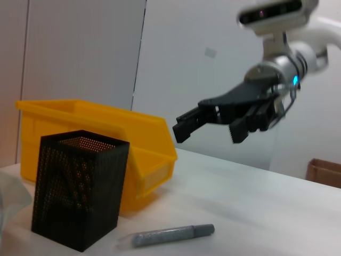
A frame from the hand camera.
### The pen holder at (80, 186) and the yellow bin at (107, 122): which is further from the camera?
the yellow bin

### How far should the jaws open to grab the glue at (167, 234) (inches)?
0.6 inches

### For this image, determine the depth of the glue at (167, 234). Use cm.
38.8 centimetres

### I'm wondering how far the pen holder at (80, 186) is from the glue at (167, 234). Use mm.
124 millimetres

